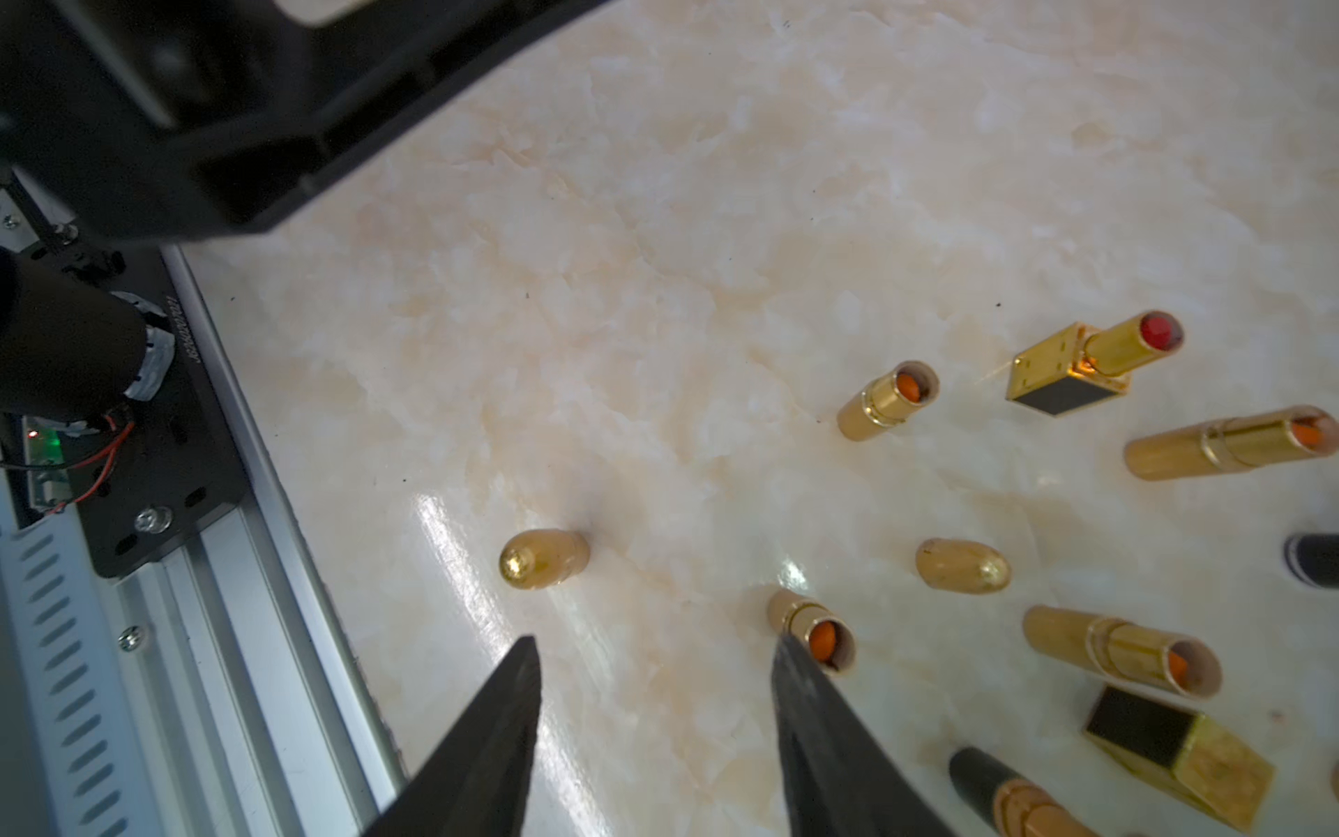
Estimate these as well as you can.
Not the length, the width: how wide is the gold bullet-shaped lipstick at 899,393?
1.9 cm

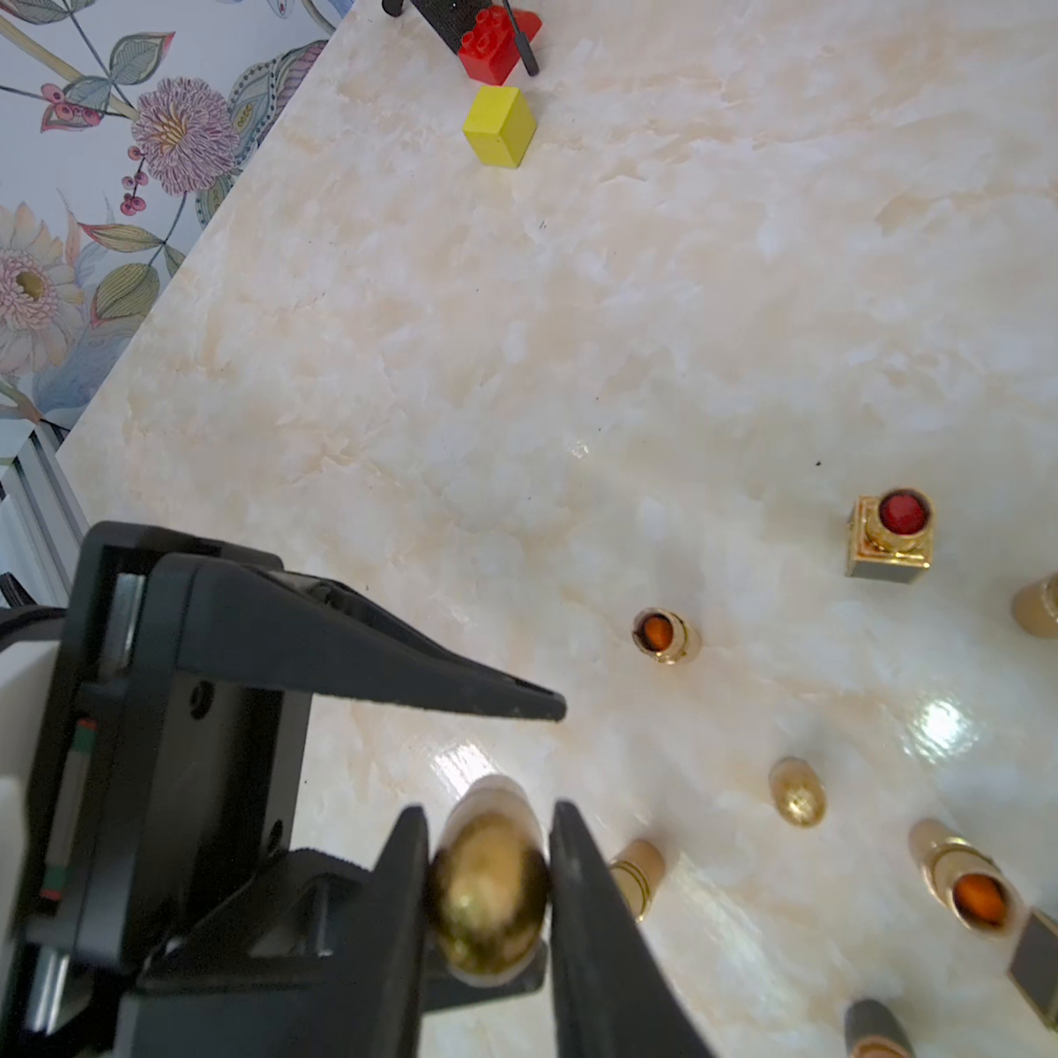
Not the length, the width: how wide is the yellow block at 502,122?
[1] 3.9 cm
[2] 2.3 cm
1

